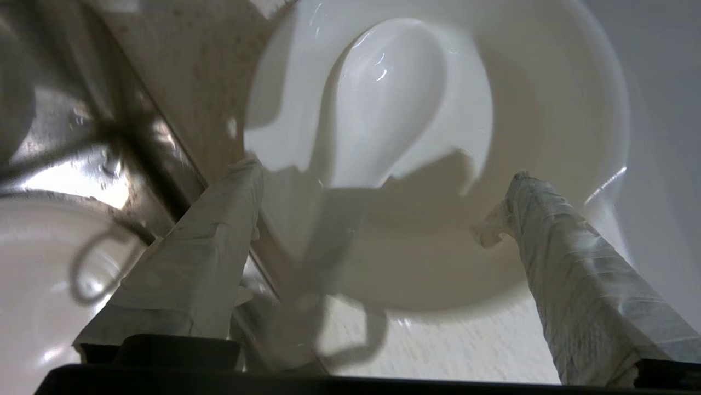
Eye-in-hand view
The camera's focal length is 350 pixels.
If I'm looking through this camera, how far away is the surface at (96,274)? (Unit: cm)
30.5 centimetres
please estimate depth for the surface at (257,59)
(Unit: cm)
16.4 centimetres
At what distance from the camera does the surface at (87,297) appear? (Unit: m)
0.302 metres
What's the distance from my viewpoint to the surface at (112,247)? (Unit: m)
0.310 metres
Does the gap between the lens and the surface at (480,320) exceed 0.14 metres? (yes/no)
yes
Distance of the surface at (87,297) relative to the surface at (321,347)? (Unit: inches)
9.7 inches
